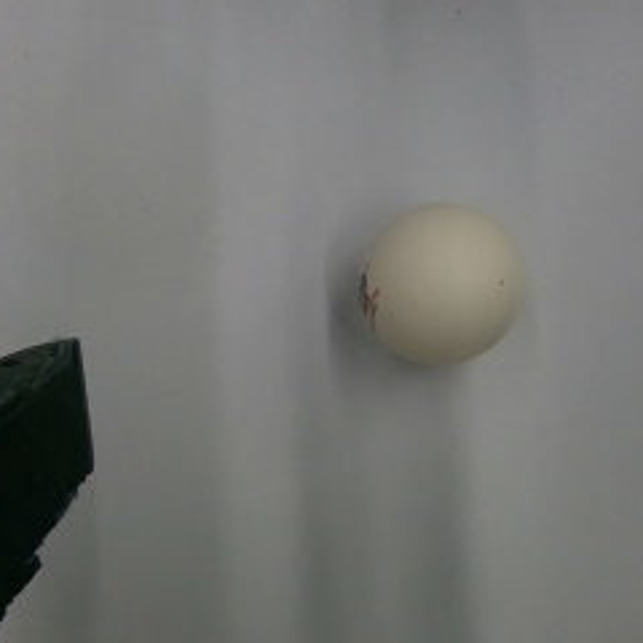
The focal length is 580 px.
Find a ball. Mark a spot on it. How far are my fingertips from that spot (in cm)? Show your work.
Where the fingertips would meet: pixel (371, 360), depth: about 11.4 cm
Ball: pixel (443, 285), depth: about 13.3 cm
Forward = object depth - fingertip depth = 13.3 - 11.4 = 1.9 cm
Right of the fingertips: about 1.8 cm
Down from the fingertips: about -1.6 cm
Distance = sqrt(forward^2 + right^2 + down^2) = sqrt(1.9^2 + 1.8^2 + (-1.6)^2) = 3.1 cm
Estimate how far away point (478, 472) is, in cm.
16.3
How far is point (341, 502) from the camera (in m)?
0.165
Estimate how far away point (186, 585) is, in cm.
16.6
